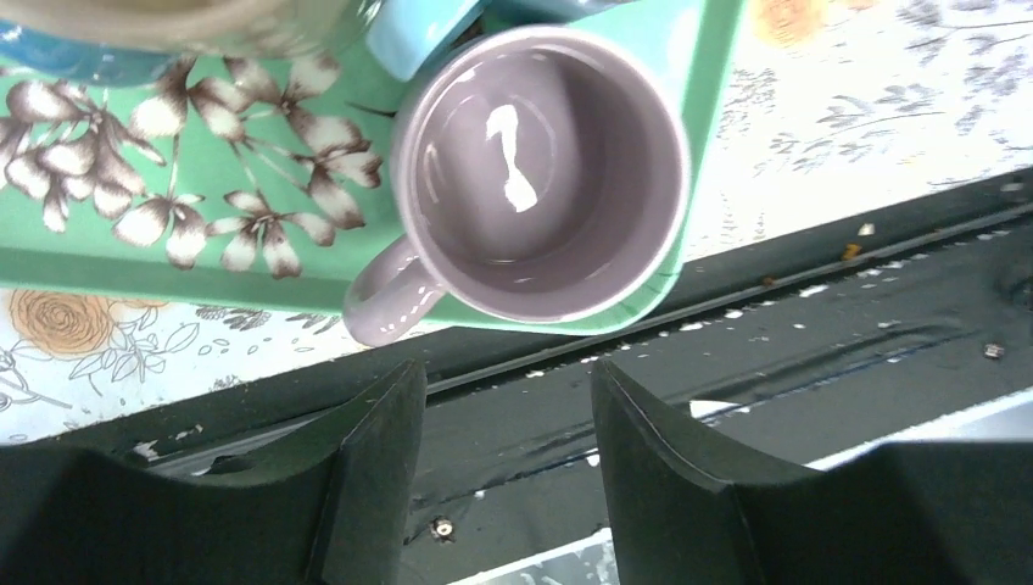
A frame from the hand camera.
Q1. If the gripper fingers can only open to 20 centimetres, is the lavender mug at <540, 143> narrow enough to fit between them? Write 1 for yes and 0 for no.
A1. 1

Q2. In the wrist camera image, does the green tray at <138, 216> need to be moved right or left to be at the lavender mug?
A2. Right.

